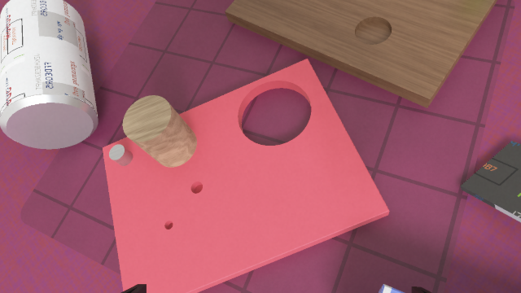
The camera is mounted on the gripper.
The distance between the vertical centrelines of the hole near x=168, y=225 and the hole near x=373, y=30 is 0.205 m.
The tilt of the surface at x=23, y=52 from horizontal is 9 deg.
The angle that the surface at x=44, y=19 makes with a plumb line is 53 deg.
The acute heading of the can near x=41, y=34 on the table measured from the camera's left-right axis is 70 deg.
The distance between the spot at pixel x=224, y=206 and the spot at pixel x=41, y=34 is 0.199 m.
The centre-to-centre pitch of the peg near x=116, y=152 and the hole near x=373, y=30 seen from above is 0.211 m.
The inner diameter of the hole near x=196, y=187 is 0.009 m.
